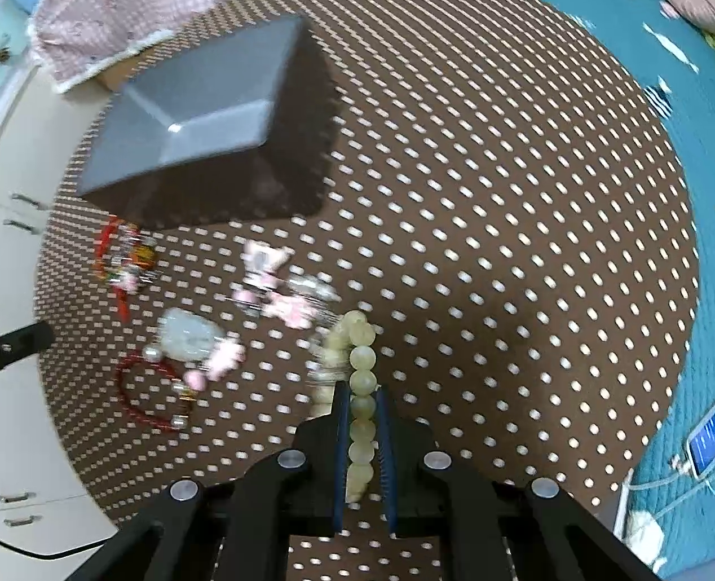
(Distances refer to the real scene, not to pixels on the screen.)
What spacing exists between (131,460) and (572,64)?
1.298 feet

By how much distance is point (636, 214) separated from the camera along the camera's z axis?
13.6 cm

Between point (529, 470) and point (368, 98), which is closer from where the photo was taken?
point (529, 470)

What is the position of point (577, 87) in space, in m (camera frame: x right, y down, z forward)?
(0.134, -0.127, 0.155)

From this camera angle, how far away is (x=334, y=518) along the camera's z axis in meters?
0.06

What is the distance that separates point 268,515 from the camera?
0.06 meters

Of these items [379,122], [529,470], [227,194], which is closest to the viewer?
[529,470]

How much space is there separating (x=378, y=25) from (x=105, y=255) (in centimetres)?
27.1

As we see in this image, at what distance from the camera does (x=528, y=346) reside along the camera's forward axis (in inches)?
5.45

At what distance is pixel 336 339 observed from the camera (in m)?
0.14

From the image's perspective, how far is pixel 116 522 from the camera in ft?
0.57

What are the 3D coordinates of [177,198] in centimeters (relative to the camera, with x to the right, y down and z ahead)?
(-9.6, -5.0, 16.3)

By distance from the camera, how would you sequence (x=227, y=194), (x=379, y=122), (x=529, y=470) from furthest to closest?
(x=379, y=122), (x=227, y=194), (x=529, y=470)

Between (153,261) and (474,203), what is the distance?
199mm

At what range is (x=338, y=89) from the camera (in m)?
0.20

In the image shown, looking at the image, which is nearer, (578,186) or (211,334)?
(578,186)

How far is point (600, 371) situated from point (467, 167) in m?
0.12

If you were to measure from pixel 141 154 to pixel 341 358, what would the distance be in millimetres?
212

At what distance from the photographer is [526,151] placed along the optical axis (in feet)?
0.51

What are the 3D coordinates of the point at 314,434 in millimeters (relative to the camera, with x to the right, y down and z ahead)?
(-12, 38, 87)

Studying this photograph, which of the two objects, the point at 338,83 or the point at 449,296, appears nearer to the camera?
the point at 449,296

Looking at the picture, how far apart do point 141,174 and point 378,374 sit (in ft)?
0.48

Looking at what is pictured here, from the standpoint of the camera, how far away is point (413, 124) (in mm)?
175
